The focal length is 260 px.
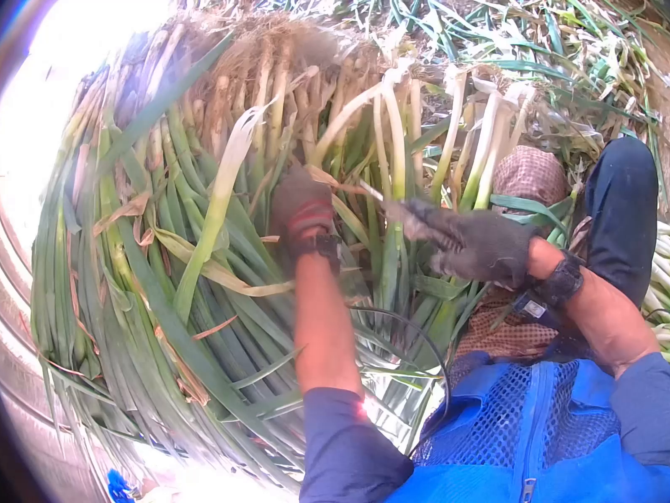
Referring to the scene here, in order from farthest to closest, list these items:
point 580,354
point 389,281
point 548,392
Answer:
point 389,281 > point 580,354 > point 548,392

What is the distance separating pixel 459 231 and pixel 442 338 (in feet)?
0.774

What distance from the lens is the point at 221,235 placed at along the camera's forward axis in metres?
0.310

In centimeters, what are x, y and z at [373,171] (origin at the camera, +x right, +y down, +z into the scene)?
(7.9, -17.1, 52.1)

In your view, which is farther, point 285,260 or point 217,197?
point 285,260

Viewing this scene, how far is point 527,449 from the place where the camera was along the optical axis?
12.4 cm

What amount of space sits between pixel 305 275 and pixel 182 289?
0.539ft

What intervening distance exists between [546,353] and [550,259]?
0.163 meters

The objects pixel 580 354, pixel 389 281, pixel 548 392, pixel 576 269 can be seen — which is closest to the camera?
pixel 548 392

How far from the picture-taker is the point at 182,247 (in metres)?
0.280

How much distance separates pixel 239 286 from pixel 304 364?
125 millimetres

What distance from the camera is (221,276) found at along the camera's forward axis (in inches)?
11.96

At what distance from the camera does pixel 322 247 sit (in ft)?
1.153

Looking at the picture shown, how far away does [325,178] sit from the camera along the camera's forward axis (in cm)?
43.1

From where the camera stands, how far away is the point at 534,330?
259mm

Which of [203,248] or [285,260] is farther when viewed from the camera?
[285,260]

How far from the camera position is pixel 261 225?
427mm

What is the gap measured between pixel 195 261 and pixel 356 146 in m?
0.388

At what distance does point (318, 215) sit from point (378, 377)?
39.8 centimetres

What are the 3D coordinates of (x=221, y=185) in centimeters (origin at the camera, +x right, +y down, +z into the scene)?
(-13.1, -7.4, 26.5)

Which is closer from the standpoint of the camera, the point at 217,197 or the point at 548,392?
the point at 548,392

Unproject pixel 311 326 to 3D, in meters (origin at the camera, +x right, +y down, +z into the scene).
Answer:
(-0.030, 0.090, 0.302)

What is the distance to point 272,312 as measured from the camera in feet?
1.244
